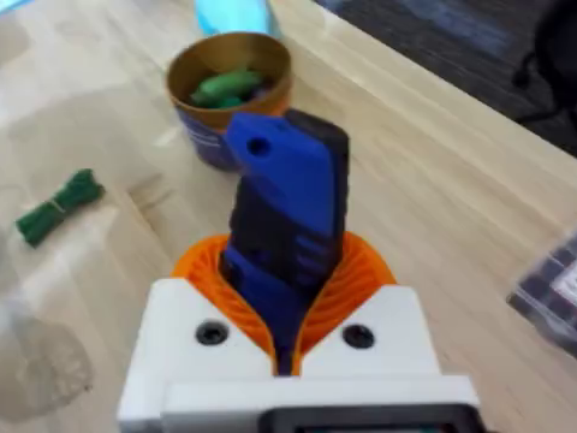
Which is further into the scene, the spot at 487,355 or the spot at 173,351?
The spot at 487,355, by depth.
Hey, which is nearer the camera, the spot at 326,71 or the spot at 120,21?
The spot at 326,71 is closest.
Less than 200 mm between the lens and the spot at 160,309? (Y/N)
Y
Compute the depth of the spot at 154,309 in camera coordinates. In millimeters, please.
It's about 119 mm away.
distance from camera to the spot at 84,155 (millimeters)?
I'd say 546 mm.
